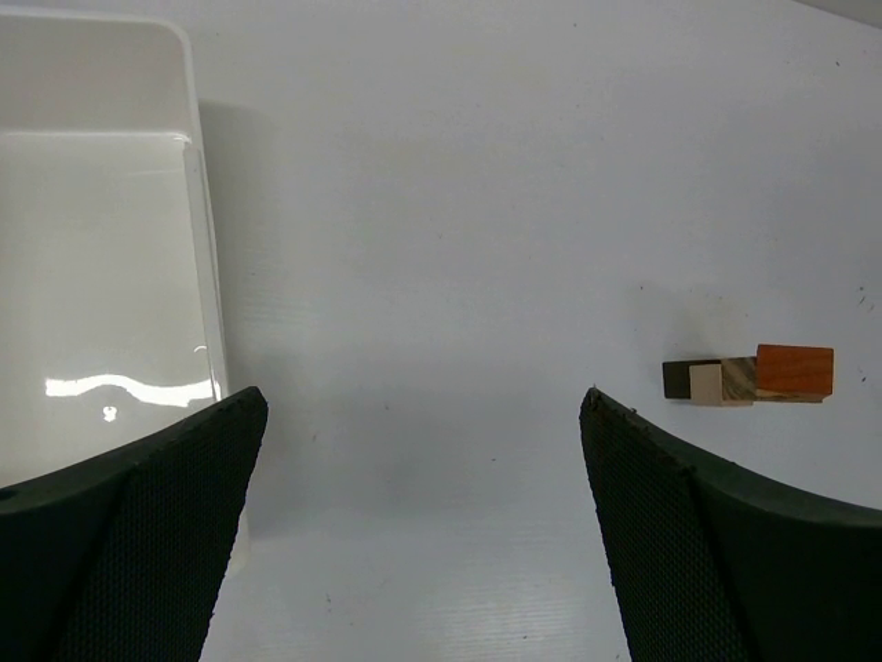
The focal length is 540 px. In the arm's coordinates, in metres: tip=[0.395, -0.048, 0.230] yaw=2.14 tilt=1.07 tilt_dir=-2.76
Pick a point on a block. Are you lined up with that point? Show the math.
Block: pixel (791, 373)
Spot straight below the gripper: (323, 410)
Offset right in the picture ≈ 0.286 m
Offset up in the picture ≈ 0.026 m
Picture right, in the arm's axes = (cos(yaw), sin(yaw)) = (cos(2.14), sin(2.14)) = (-0.539, 0.842)
Picture up, in the arm's axes = (-sin(yaw), cos(yaw)) = (-0.842, -0.539)
Move = offset right × picture right + offset up × picture up = 0.286 × (-0.539, 0.842) + 0.026 × (-0.842, -0.539) = (-0.176, 0.227) m
Target = tip + move = (0.395, -0.048) + (-0.176, 0.227) = (0.219, 0.179) m
Length of the move = √((-0.176)² + 0.227²) = 0.287 m
Lined up (within 0.02 m)? 0.287 ≥ 0.02, so no
